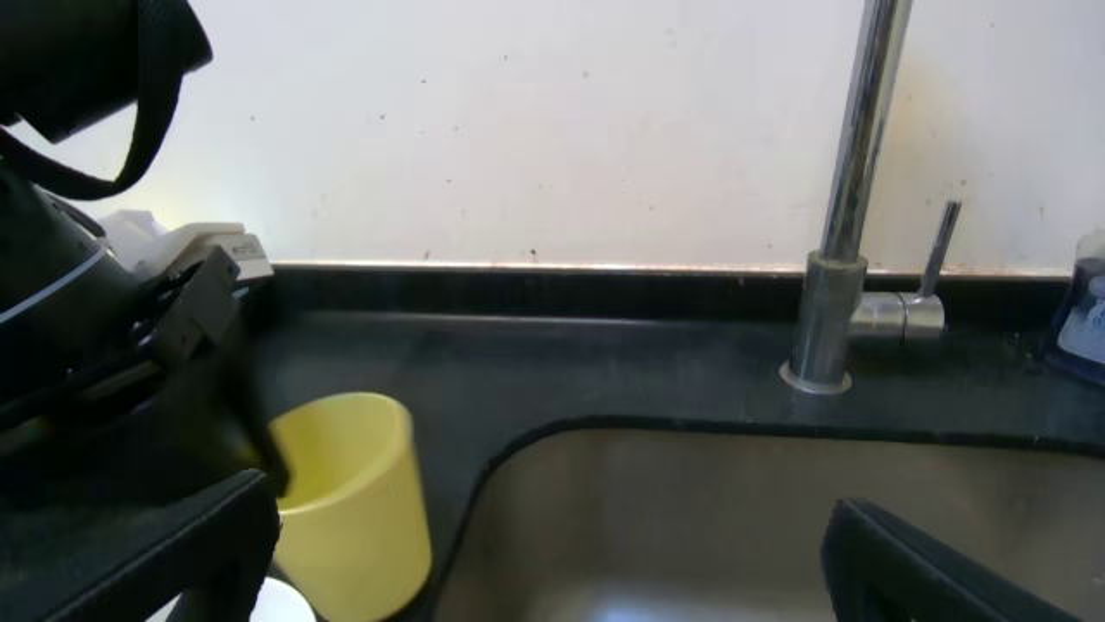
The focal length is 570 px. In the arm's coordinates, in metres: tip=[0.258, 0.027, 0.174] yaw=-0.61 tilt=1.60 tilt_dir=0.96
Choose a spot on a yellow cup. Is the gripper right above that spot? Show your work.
Yellow cup: pixel (354, 534)
Spot straight below the gripper: below the picture
Gap right in the picture: about -0.083 m
Gap up in the picture: about 0.081 m
Picture right, in the arm's axes = (cos(yaw), sin(yaw)) = (cos(-0.61), sin(-0.61)) = (0.820, -0.573)
Picture up, in the arm's axes = (-sin(yaw), cos(yaw)) = (0.573, 0.820)
Move = gap right * picture right + gap up * picture up = -0.083 * (0.820, -0.573) + 0.081 * (0.573, 0.820) = (-0.022, 0.114) m
Target = tip + move = (0.258, 0.027) + (-0.022, 0.114) = (0.236, 0.141) m
Distance to move = sqrt((-0.022)^2 + 0.114^2) = 0.116 m
Lined up (within 0.02 m)? 0.116 >= 0.02, so no
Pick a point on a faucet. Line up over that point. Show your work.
Faucet: pixel (841, 313)
Spot straight below the gripper: below the picture
Gap right in the picture: about 0.183 m
Gap up in the picture: about 0.271 m
Picture right, in the arm's axes = (cos(yaw), sin(yaw)) = (cos(-0.61), sin(-0.61)) = (0.820, -0.573)
Picture up, in the arm's axes = (-sin(yaw), cos(yaw)) = (0.573, 0.820)
Move = gap right * picture right + gap up * picture up = 0.183 * (0.820, -0.573) + 0.271 * (0.573, 0.820) = (0.305, 0.117) m
Target = tip + move = (0.258, 0.027) + (0.305, 0.117) = (0.563, 0.144) m
Distance to move = sqrt(0.305^2 + 0.117^2) = 0.327 m
Already lined up (within 0.02 m)? 0.327 >= 0.02, so no
